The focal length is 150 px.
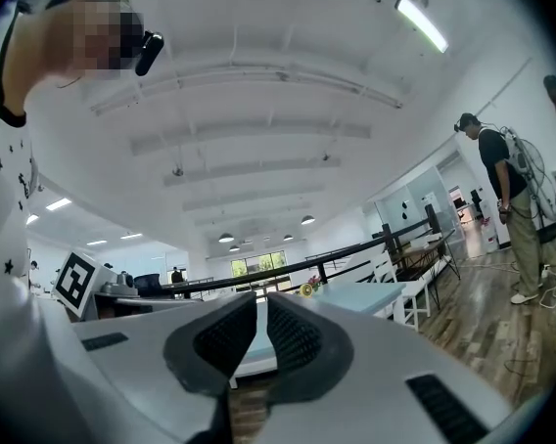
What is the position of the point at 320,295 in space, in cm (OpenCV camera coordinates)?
(32.5, 55.5, 104.2)

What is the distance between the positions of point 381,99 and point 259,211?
551.0 centimetres

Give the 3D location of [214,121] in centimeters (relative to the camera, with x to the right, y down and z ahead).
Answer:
(-111.7, -182.4, 221.0)

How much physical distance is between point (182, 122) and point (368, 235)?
19.237 ft

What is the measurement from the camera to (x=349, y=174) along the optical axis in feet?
15.38

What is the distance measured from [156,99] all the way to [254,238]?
6.56 m

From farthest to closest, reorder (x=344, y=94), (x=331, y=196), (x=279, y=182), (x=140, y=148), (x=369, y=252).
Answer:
(x=331, y=196) → (x=279, y=182) → (x=369, y=252) → (x=344, y=94) → (x=140, y=148)

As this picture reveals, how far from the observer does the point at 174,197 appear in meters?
3.90

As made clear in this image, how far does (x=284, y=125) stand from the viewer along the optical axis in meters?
2.77

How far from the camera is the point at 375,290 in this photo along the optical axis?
0.79m

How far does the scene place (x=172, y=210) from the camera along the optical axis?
160.56 inches

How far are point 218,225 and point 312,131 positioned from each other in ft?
16.96

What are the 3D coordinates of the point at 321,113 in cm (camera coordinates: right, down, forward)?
(95.3, -225.2, 264.2)

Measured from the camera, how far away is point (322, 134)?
3022 millimetres

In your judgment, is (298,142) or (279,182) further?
(279,182)

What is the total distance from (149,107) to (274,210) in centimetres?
558.4

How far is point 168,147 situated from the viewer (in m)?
2.14

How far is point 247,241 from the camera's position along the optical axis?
7.26m

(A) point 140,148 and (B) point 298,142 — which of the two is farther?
(B) point 298,142

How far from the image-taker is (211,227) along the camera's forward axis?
6080mm

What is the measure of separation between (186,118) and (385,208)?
22.387ft

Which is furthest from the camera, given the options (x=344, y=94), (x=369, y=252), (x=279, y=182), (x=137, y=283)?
(x=279, y=182)

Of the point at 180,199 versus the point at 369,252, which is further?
the point at 180,199
